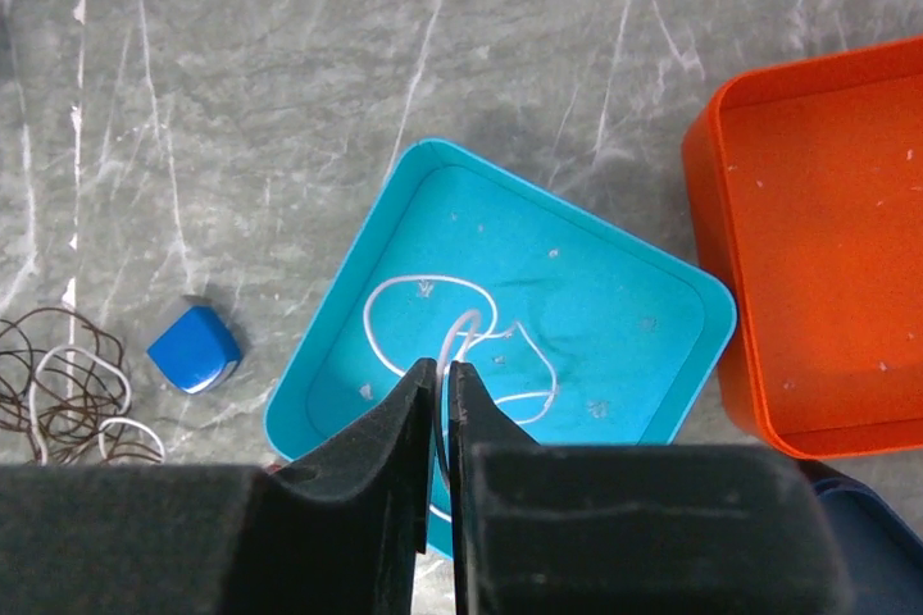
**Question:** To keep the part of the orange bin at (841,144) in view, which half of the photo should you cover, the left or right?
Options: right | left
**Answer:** left

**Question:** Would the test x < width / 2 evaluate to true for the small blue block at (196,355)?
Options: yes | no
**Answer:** yes

